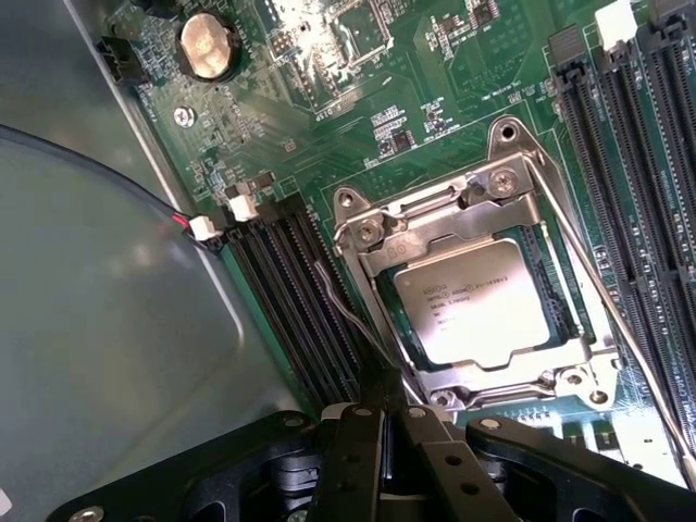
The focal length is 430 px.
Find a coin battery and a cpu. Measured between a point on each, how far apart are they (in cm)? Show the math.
Coin battery: pixel (207, 47), depth: about 14.6 cm
Cpu: pixel (480, 310), depth: about 14.3 cm
Offset across the image: about 12.9 cm
Depth offset = 14.6 - 14.3 = 0.3 cm
Straight-line distance = sqrt(offset across the image^2 + depth offset^2) = sqrt(12.9^2 + 0.3^2) = 12.9 cm
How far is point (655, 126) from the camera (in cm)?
11.2
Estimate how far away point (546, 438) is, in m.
0.096
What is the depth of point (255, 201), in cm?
16.7
